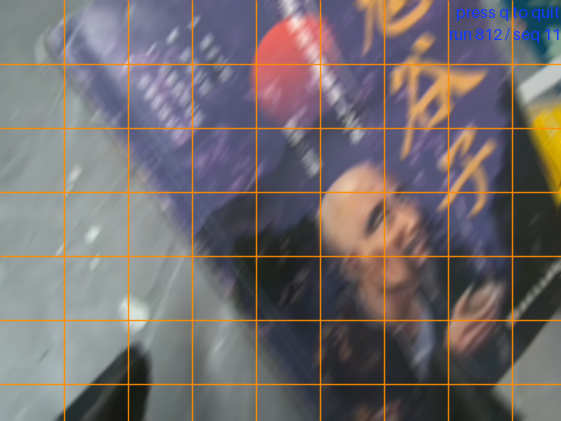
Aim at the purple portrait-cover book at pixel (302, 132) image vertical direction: up
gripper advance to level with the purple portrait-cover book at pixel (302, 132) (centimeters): 5.8
